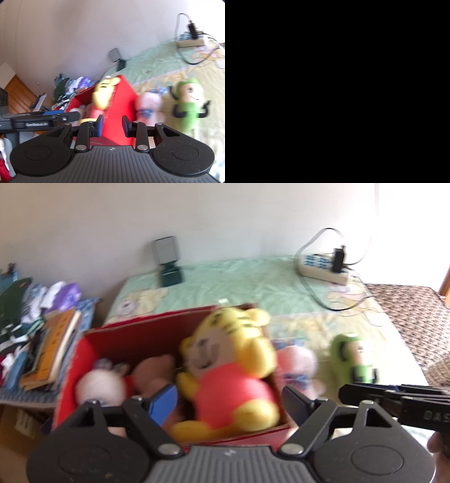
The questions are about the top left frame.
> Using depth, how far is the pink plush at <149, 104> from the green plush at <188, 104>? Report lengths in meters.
0.106 meters.
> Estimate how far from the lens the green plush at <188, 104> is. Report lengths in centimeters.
17.7 centimeters.
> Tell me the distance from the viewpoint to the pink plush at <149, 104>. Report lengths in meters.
0.262 meters.
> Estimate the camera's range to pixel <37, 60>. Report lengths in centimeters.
107.6 centimeters.
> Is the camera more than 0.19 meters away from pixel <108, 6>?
Yes.
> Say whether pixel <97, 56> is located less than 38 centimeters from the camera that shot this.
No.
